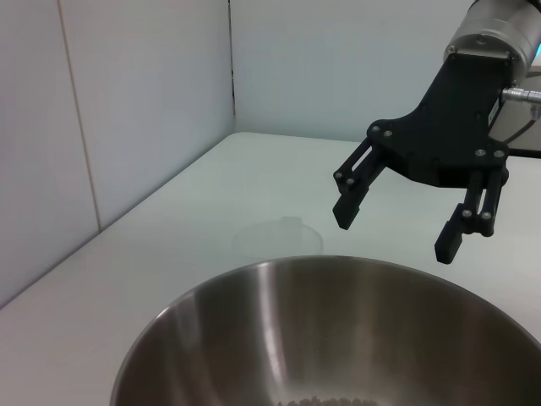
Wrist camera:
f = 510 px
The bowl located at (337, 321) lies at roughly 0.34 m from the camera.
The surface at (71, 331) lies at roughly 0.41 m from the camera.
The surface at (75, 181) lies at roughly 0.51 m from the camera.
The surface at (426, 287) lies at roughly 0.31 m from the camera.
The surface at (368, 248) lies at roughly 0.52 m from the camera.
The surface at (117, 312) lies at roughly 0.44 m from the camera.
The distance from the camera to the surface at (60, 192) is 0.49 m.
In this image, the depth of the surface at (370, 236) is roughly 0.54 m.
